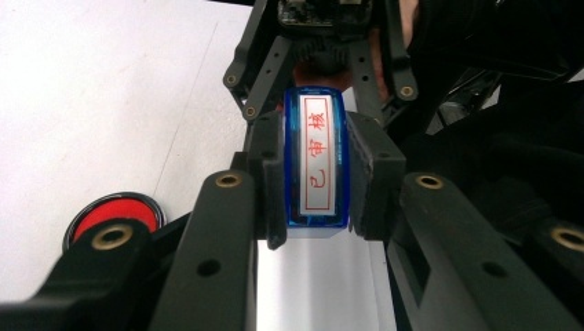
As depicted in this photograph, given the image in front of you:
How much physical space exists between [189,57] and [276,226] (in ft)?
1.133

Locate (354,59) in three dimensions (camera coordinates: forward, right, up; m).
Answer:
(0.155, 0.032, 0.055)

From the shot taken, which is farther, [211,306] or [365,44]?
[365,44]

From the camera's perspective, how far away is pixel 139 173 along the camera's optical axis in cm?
26.5

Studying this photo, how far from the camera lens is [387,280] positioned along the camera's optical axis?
0.237 meters

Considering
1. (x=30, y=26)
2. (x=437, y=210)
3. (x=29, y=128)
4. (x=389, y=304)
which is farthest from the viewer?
(x=30, y=26)

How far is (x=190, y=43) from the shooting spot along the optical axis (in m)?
0.392

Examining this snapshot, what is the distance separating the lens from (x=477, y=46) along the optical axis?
0.315 meters

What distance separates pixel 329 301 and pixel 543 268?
181 mm

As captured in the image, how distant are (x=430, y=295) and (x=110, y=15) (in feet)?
1.628

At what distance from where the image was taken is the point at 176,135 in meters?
0.296

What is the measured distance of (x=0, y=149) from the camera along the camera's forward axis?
0.260 metres

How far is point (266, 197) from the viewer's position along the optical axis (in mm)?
85

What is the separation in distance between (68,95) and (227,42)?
0.199 meters

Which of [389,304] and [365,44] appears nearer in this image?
[365,44]

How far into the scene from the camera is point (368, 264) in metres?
0.243

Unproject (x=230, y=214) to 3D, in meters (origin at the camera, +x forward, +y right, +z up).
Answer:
(0.067, -0.014, -0.011)

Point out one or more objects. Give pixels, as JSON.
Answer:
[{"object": "blue self-inking stamp", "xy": [317, 166]}]
